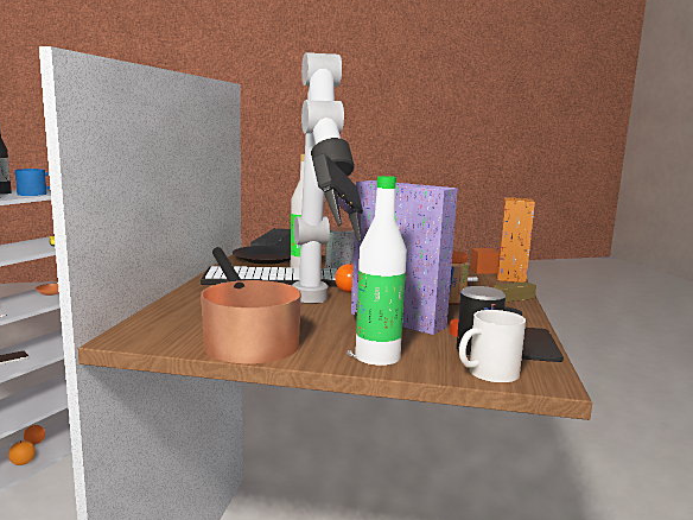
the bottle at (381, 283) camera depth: 95.0 cm.
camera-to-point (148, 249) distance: 122.9 cm.
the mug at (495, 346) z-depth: 92.1 cm.
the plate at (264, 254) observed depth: 173.8 cm.
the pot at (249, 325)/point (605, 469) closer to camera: The pot at (249, 325).
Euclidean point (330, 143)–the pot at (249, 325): 34.6 cm.
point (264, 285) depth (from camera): 110.3 cm.
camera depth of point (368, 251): 94.8 cm.
